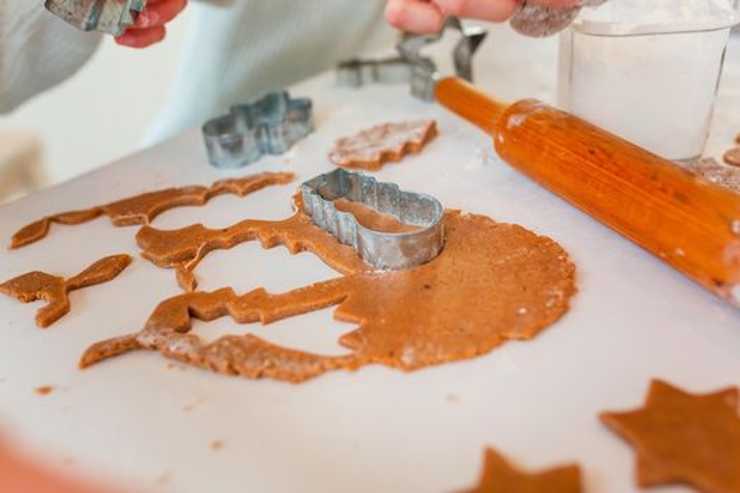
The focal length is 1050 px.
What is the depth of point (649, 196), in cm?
49.8
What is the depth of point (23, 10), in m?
0.635
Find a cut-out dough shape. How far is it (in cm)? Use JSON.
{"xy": [381, 304], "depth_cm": 49.1}
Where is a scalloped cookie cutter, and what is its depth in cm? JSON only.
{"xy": [384, 204], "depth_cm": 55.1}
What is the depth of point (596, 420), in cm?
43.1
